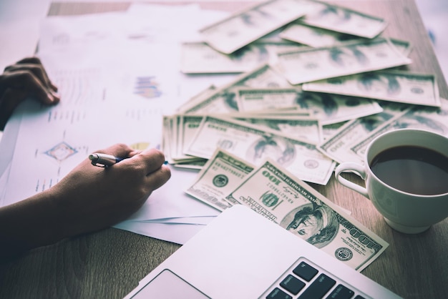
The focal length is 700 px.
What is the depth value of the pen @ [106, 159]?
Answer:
0.712 meters
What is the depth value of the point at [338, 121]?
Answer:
0.827 meters
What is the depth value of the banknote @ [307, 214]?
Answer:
0.708 meters
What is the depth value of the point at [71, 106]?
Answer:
0.879 meters
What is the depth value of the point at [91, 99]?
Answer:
0.888 meters
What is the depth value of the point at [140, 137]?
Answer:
0.825 meters
